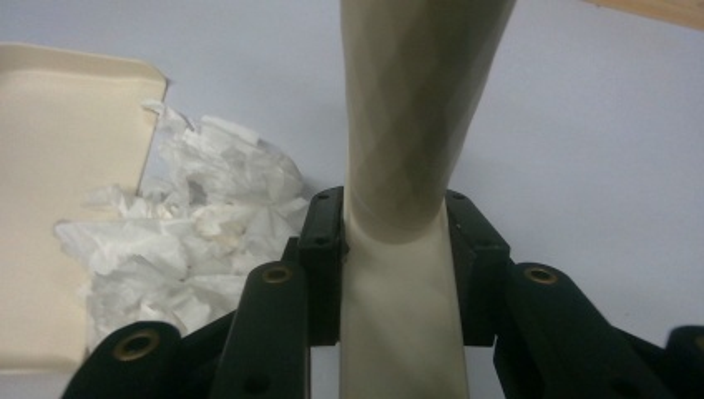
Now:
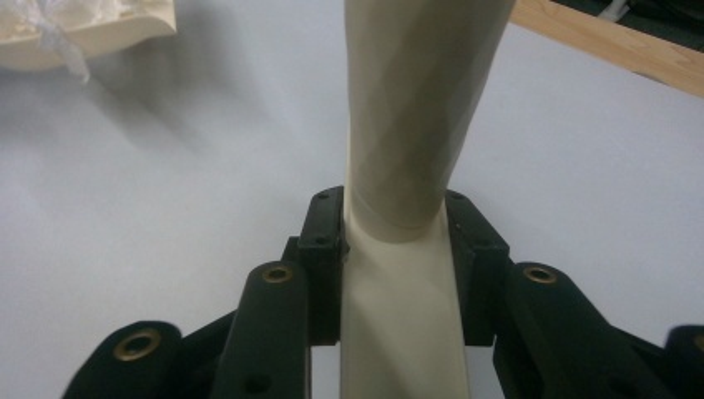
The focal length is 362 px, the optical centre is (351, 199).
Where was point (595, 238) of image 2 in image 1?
[509, 143]
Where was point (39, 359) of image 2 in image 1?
out of view
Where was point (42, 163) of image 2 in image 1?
out of view
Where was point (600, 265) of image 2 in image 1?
[518, 167]
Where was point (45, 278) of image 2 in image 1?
out of view
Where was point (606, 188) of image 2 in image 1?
[512, 95]
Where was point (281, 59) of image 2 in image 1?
[154, 19]
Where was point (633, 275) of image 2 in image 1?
[548, 170]
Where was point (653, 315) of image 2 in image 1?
[570, 202]
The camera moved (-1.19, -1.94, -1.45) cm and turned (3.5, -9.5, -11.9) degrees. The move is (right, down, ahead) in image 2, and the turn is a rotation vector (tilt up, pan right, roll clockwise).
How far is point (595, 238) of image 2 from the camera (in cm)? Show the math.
In image 1: (509, 143)
Lens distortion: small
With the camera's turn undone = (509, 143) rotated by (-3.5, 9.5, 11.9) degrees = (592, 204)
Disparity in y = 204 − 238 = -34 px
Pixels from centre = 204 − 199 = 5 px
Depth = (focal length × move down − pixels from centre × move ahead) ÷ disparity = (362 × (-1.94) − 5 × (-1.45)) ÷ (-34) = (-702.28 − (-7.25)) ÷ (-34) = -695.03 ÷ (-34) = 20.4 cm
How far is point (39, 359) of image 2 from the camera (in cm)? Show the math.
In image 1: out of view, so can't triangulate
Depth ≈ 17.9 cm
